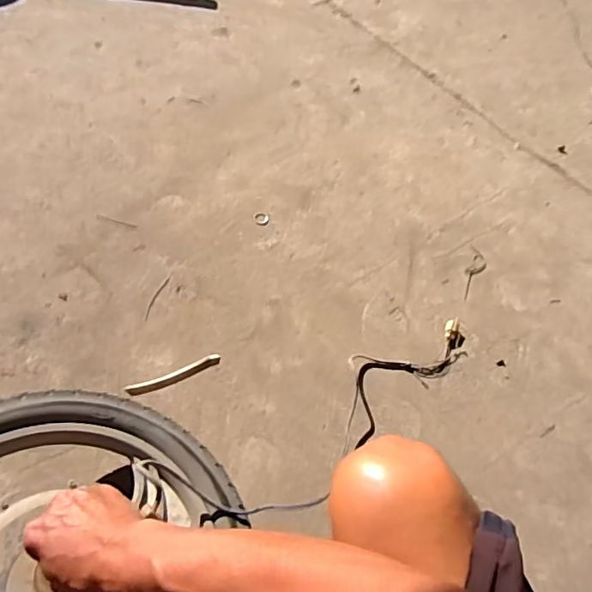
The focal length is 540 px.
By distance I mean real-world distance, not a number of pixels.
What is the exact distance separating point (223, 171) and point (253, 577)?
2.773 ft

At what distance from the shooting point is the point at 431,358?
0.906 meters

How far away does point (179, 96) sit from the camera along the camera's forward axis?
1.183 metres

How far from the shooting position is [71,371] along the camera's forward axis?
0.829 meters

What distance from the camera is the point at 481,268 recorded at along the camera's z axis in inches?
39.84

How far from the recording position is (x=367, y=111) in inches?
48.03

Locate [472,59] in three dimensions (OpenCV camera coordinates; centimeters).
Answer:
(42.8, -57.4, 131.2)

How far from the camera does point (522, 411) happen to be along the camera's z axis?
87.2cm

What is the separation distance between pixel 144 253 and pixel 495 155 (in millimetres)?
766

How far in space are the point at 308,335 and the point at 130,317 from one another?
296 mm

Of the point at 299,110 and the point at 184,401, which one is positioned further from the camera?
the point at 299,110

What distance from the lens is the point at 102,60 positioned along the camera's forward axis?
4.001ft

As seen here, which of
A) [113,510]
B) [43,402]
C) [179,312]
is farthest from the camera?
[179,312]

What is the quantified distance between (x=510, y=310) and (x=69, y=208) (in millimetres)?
818

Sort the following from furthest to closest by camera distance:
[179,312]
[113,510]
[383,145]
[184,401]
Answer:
[383,145] → [179,312] → [184,401] → [113,510]

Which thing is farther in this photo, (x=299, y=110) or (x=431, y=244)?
(x=299, y=110)

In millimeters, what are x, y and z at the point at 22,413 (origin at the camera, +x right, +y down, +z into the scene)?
(-332, 142, 656)

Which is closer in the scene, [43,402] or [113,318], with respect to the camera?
[43,402]

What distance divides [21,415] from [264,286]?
1.439 ft

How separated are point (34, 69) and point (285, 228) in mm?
680

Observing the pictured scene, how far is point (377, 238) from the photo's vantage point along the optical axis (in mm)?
1033

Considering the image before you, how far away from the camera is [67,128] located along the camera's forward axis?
110.5 cm

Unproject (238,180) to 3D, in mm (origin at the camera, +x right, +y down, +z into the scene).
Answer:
(-113, -228, 1070)
